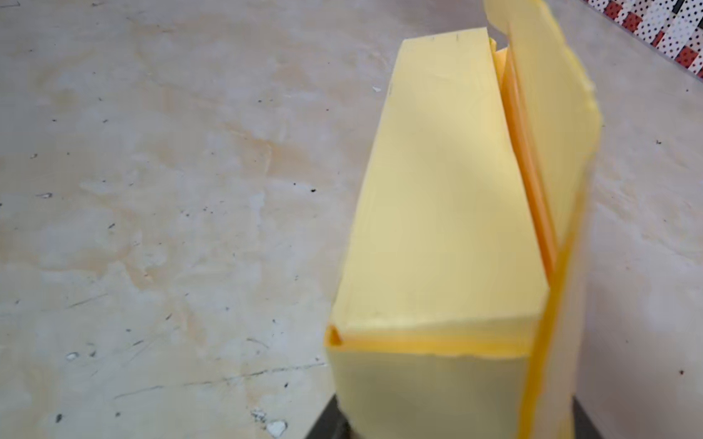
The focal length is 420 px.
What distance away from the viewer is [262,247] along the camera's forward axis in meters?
0.238

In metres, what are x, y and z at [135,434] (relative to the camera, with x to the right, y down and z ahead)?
(-0.078, 0.075, 0.189)

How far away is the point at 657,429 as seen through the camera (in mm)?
178

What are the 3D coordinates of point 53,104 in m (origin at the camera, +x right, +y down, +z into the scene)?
(-0.177, -0.068, 0.298)

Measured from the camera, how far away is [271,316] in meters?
0.215

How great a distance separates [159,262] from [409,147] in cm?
17.0

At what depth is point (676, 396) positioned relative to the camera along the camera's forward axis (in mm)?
186

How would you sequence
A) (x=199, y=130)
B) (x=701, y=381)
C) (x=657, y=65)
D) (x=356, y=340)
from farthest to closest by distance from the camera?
1. (x=657, y=65)
2. (x=199, y=130)
3. (x=701, y=381)
4. (x=356, y=340)

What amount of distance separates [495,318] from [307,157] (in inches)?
8.78

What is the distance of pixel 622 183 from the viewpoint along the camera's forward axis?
269 mm

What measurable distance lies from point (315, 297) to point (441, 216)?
0.476 feet

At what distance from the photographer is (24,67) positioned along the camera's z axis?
0.318 meters

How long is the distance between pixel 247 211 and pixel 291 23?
196mm

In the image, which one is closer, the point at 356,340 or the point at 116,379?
the point at 356,340

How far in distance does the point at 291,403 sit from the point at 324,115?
17.7cm

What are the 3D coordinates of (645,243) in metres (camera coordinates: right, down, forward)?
(0.187, 0.016, 0.239)

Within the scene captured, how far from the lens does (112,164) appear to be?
0.885ft

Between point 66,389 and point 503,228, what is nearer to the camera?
point 503,228

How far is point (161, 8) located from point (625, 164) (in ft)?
1.278

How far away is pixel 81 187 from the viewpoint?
0.260m

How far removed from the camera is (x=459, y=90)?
0.115 meters

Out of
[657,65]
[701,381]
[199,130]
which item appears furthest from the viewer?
[657,65]

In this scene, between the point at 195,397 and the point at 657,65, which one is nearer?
the point at 195,397
